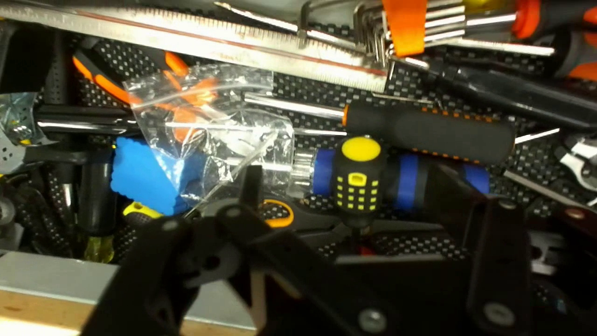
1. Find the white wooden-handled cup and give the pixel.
no white wooden-handled cup in view
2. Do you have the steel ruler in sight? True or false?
true
